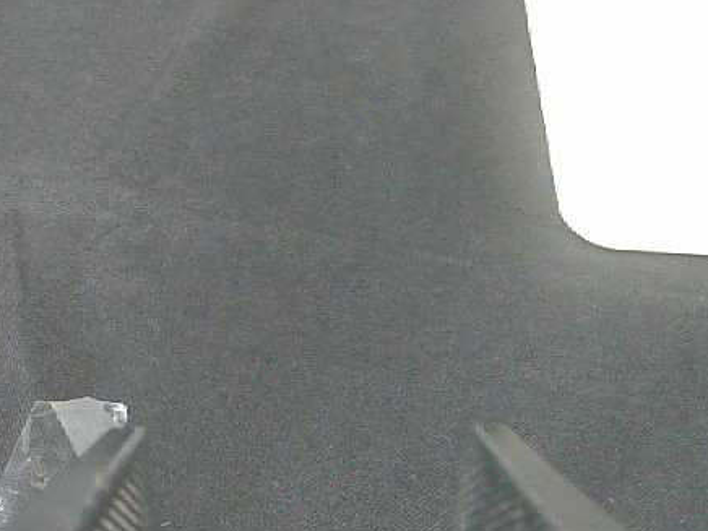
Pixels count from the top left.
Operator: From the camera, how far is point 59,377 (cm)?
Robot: 41.5
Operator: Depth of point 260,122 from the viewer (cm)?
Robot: 55.2
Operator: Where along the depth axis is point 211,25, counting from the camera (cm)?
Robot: 62.0
